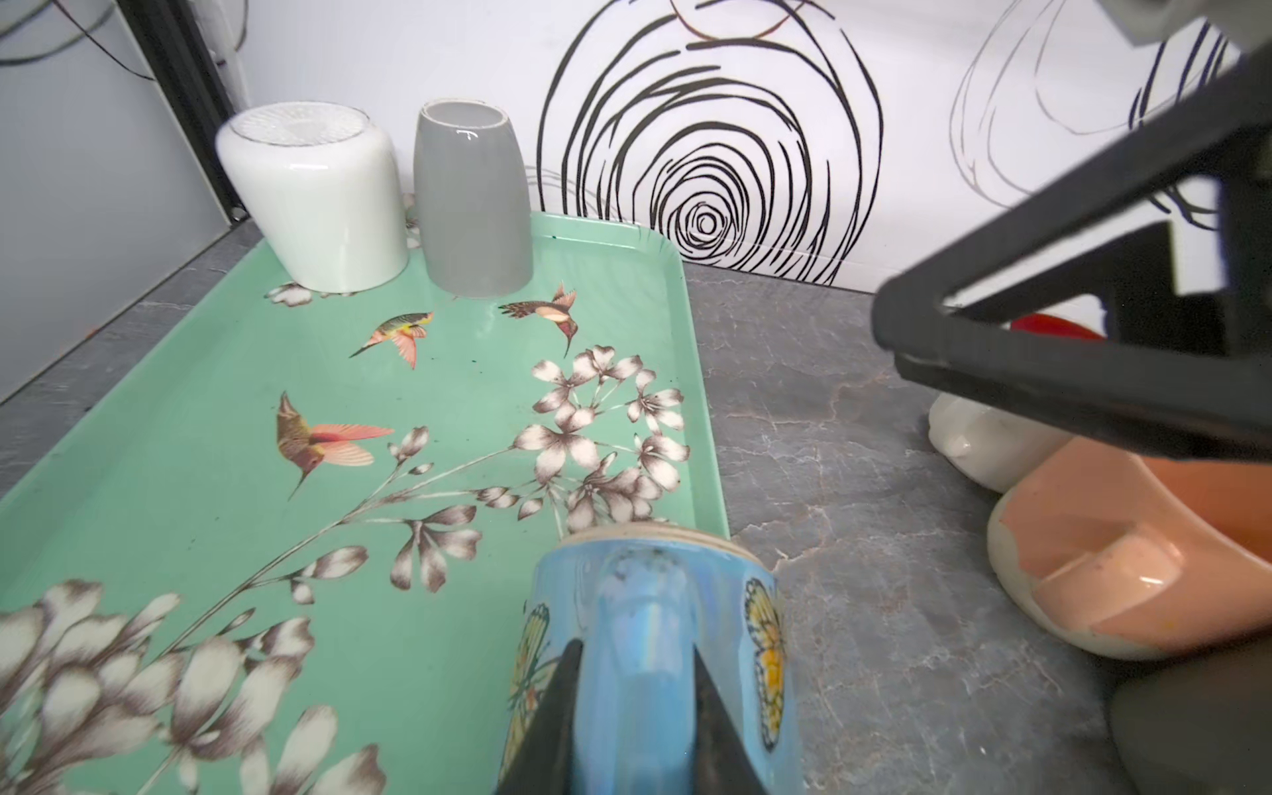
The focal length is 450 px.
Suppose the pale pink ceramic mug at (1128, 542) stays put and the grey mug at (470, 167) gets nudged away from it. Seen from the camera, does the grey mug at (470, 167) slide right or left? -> left
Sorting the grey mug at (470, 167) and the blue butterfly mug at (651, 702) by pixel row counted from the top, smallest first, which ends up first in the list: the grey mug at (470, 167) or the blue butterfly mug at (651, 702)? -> the grey mug
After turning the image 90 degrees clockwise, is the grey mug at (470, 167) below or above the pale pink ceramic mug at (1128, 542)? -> above
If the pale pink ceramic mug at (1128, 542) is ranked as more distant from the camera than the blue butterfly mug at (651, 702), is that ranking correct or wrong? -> correct
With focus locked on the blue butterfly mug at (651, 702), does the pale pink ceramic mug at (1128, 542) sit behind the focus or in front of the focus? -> behind the focus
